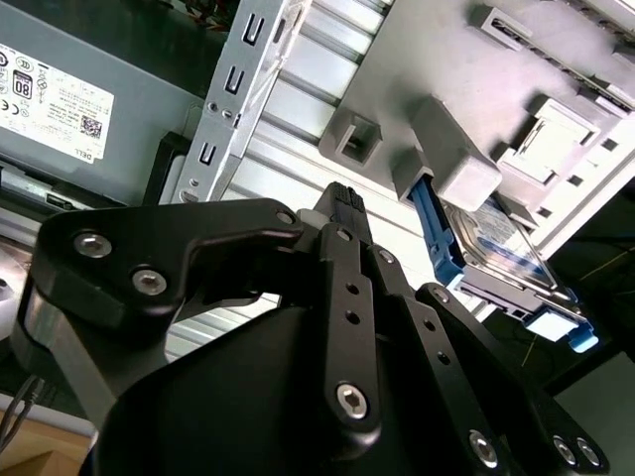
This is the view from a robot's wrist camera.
> Of the spot at pixel x=613, y=394 and the disk near x=496, y=248, which lies nearer to the camera?
the disk near x=496, y=248
> what's the real distance the disk near x=496, y=248 to the spot at pixel x=342, y=233
Give it in cm.
18.6 centimetres
> How far does the camera sit from the spot at pixel x=531, y=103? Give it in cm.
32.6 centimetres
> How far is the spot at pixel x=342, y=233 from where the picture was taken? Give it in cm.
12.9 centimetres
> Quick one: the spot at pixel x=513, y=374 or the spot at pixel x=461, y=441, which is farther out from the camera?
the spot at pixel x=513, y=374
